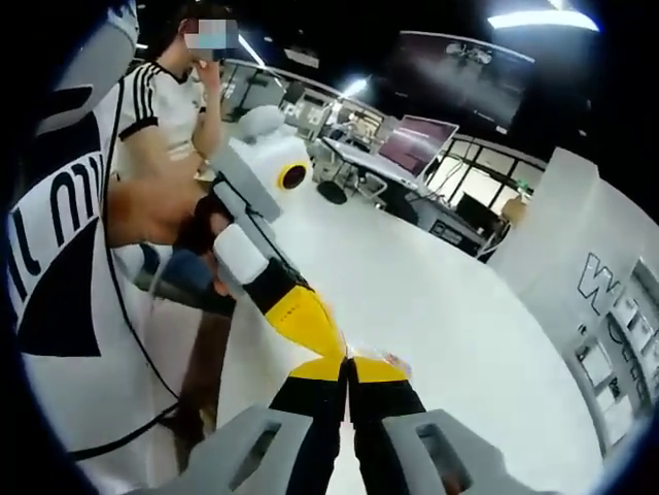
distance camera the spot at pixel 471,133
Options: 17.11 metres | 7.86 metres | 1.66 metres | 3.61 metres
Answer: 3.61 metres
I'd like the distance from the camera to the spot at pixel 402,200.
Options: 6.67 metres | 3.90 metres | 2.28 metres | 1.34 metres
Answer: 2.28 metres
Which is nearest the camera out of the spot at pixel 415,210 and the spot at pixel 487,353?
Options: the spot at pixel 487,353 | the spot at pixel 415,210
Answer: the spot at pixel 487,353
